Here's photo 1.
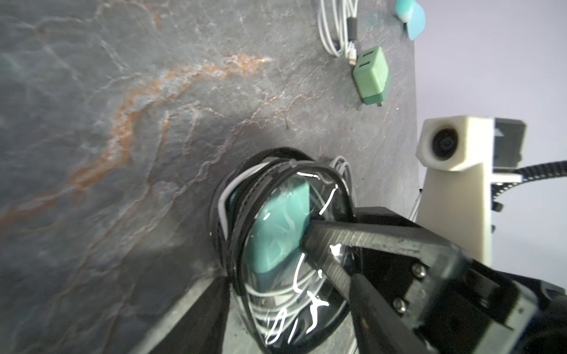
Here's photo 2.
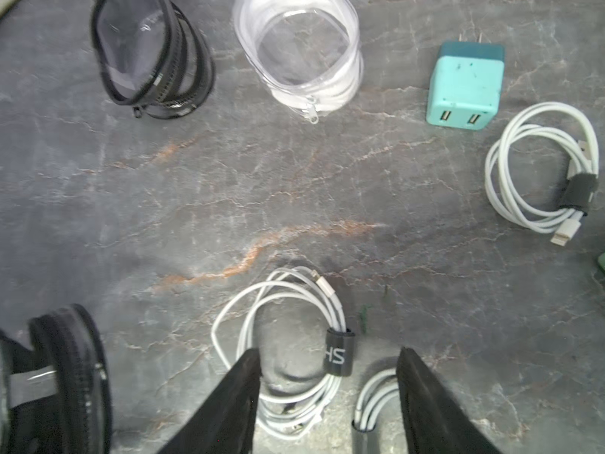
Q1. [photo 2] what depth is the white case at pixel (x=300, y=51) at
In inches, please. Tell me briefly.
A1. Depth: 8.4 inches.

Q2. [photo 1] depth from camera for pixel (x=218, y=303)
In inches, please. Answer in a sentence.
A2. Pixel (x=218, y=303) sits about 3.2 inches away.

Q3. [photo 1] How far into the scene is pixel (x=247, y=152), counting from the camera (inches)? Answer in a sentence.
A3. The depth is 4.9 inches.

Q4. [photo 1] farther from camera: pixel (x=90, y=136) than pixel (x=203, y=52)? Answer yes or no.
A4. no

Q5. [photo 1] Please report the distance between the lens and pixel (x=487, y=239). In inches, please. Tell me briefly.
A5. Maybe 3.7 inches.

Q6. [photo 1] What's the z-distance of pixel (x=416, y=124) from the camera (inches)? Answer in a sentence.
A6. That's 19.9 inches.

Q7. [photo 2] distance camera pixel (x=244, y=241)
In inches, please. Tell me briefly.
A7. 7.7 inches or so.

